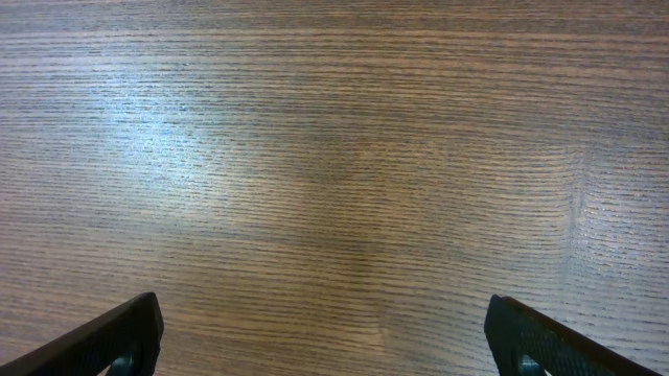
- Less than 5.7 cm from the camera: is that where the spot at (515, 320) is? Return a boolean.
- False
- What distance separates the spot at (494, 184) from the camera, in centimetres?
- 14.6 cm.
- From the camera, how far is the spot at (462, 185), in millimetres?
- 149 mm.
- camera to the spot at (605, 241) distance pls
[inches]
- 5.6 in.
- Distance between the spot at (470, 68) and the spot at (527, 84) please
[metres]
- 0.024 m.
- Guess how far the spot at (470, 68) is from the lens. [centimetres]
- 14.4 cm.
